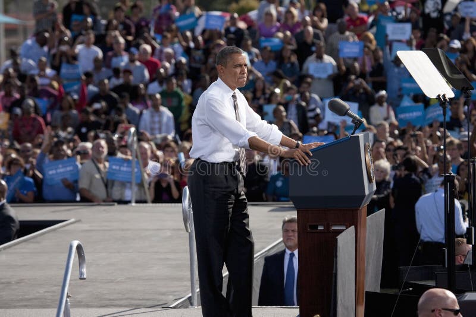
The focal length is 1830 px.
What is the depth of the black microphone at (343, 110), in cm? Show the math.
Opposite edges: (328, 101), (364, 121)
True size across the line of sight ≈ 24.6 cm
Apparent size = √((364 − 328)² + (121 − 101)²) = 41 px
Distance = focal length × true size ÷ apparent size = 1830 × 24.6 ÷ 41 = 1098.0 cm
